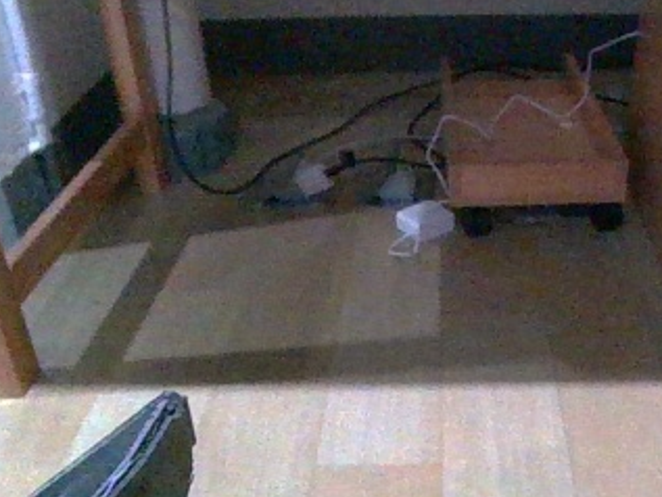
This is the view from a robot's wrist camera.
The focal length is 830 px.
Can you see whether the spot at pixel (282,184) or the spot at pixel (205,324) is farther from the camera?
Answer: the spot at pixel (282,184)
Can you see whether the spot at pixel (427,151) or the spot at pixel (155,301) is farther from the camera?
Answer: the spot at pixel (427,151)
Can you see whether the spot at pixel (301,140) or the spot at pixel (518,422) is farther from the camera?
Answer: the spot at pixel (301,140)
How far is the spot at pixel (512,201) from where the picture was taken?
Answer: 1163 mm
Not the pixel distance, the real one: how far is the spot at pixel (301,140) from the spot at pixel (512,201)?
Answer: 461 mm
